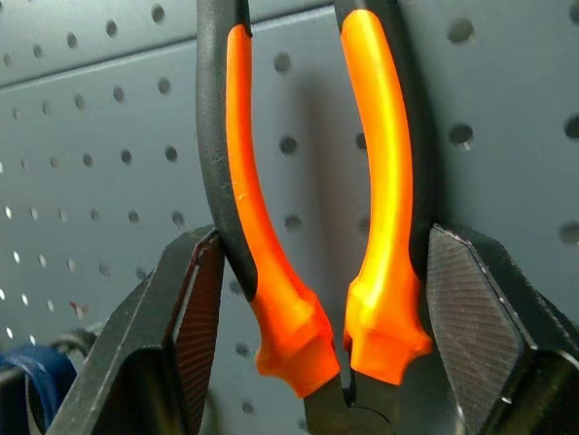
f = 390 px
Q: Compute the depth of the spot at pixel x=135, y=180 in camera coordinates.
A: The spot at pixel x=135, y=180 sits about 0.15 meters away.
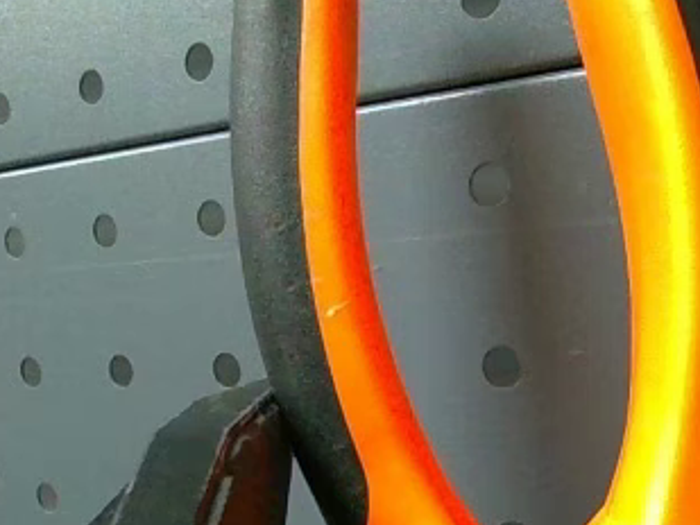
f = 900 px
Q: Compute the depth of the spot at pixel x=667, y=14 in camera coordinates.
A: The spot at pixel x=667, y=14 sits about 0.09 meters away.
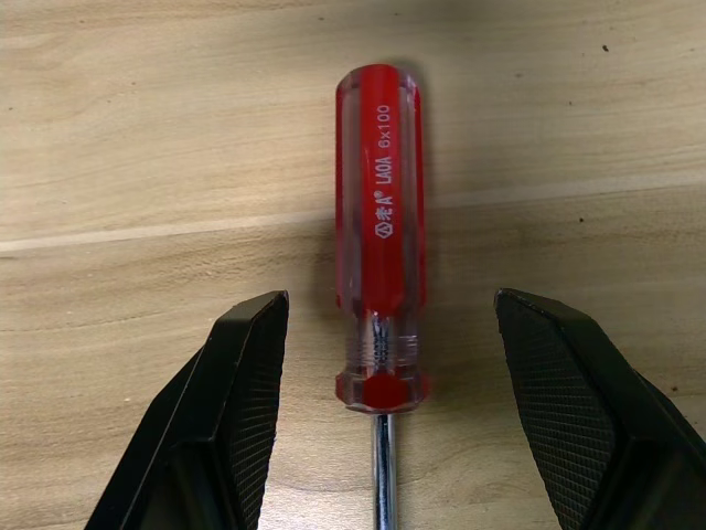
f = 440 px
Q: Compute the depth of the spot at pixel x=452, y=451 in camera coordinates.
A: The spot at pixel x=452, y=451 sits about 0.12 meters away.
